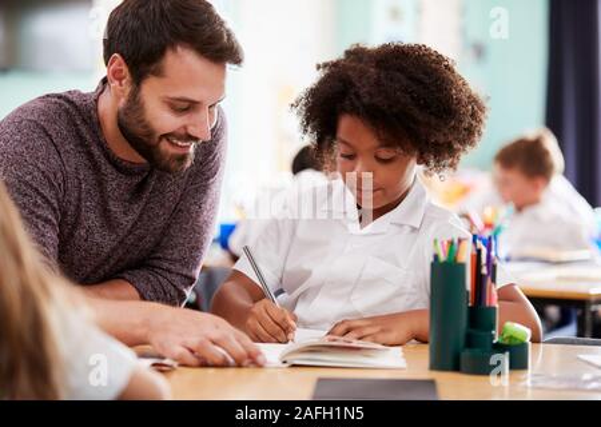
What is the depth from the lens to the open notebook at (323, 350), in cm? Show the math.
Edge pixels: (259, 347), (403, 350)
True span parallel to the image plane ≈ 17.5 cm
Span in the image = √((403 − 259)² + (350 − 347)²) = 144 px
Focal length ≈ 1770 px
Distance from the camera = focal length × true span ÷ span in the image = 1770 × 17.5 ÷ 144 = 215.1 cm
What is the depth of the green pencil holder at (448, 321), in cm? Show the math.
Edge pixels: (448, 261), (447, 370)
True span parallel to the image plane ≈ 13.3 cm
Span in the image = √((448 − 447)² + (370 − 261)²) = 109 px
Distance from the camera = focal length × true span ÷ span in the image = 1770 × 13.3 ÷ 109 = 216.0 cm
